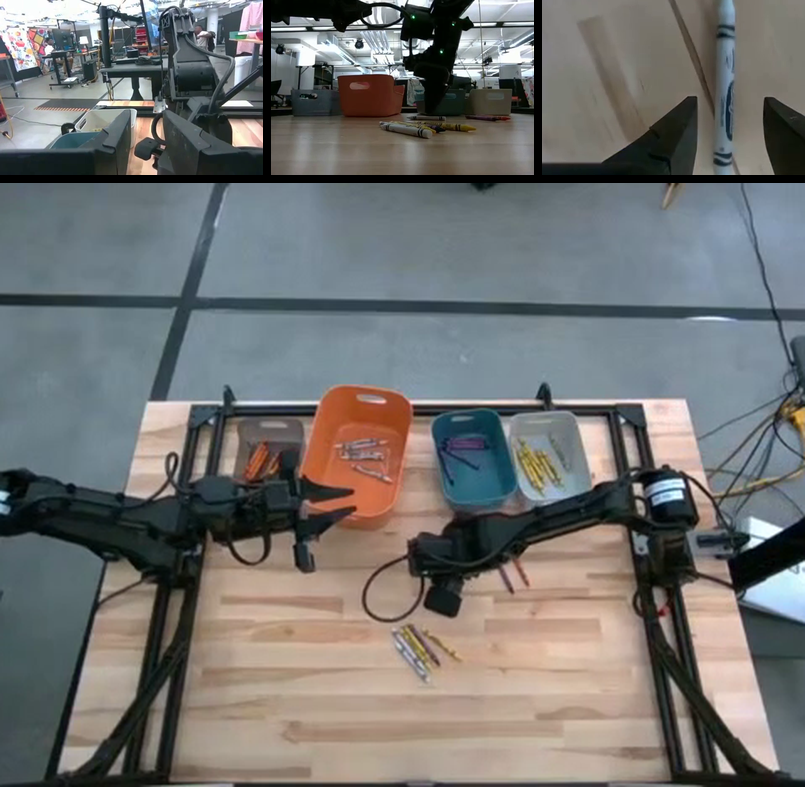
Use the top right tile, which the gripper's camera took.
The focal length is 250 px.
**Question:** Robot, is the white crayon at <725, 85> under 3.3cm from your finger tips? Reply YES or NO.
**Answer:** YES.

